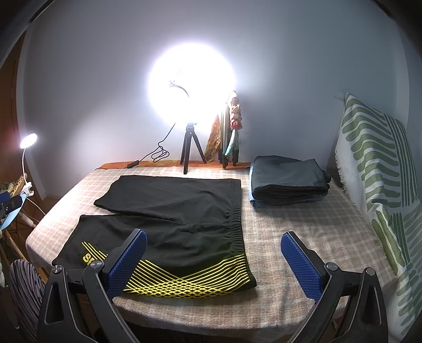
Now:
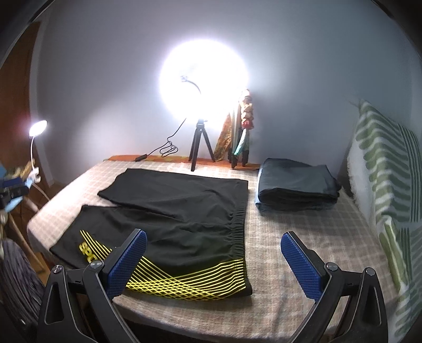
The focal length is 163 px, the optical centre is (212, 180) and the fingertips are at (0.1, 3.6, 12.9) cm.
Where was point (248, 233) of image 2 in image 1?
[245, 229]
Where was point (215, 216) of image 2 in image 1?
[212, 216]
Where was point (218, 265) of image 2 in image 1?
[221, 262]
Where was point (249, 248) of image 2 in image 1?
[248, 244]
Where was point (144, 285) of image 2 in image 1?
[153, 289]
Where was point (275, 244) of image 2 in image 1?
[272, 237]
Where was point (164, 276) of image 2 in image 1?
[170, 278]
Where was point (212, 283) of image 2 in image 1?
[217, 279]
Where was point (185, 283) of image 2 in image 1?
[191, 282]
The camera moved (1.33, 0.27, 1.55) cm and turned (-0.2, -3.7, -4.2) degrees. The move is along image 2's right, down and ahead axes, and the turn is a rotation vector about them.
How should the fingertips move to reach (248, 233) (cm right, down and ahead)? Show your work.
In image 1: (245, 229)
Lens distortion: small
Without the rotation = (245, 229) rotated by (0.2, 3.7, 4.2) degrees = (252, 232)
Shift in x = 252 - 248 = 4 px, too small to triangulate
Depth by eye ≈ 35.3 cm
Right of the camera ≈ 8.1 cm
Down from the camera ≈ 12.0 cm
From the fingertips = (right, down, depth) - fingertips = (8.1, 12.0, 35.3) - (0.1, 3.6, 12.9) = (8.0, 8.4, 22.4) cm
Between the fingers? no
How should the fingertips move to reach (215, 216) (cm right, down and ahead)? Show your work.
In image 1: (212, 216)
Lens distortion: small
Without the rotation = (212, 216) rotated by (0.2, 3.7, 4.2) degrees = (220, 216)
Shift in x = 220 - 215 = 5 px, too small to triangulate
Depth by eye ≈ 38.3 cm
Right of the camera = (x - centre x) × depth / focal length = (215 - 212) × 38.3 / 163 = 0.7 cm
Down from the camera = (y - centre y) × depth / focal length = (216 - 180) × 38.3 / 163 = 8.5 cm
From the fingertips = (right, down, depth) - fingertips = (0.7, 8.5, 38.3) - (0.1, 3.6, 12.9) = (0.6, 4.9, 25.4) cm
Between the fingers? no
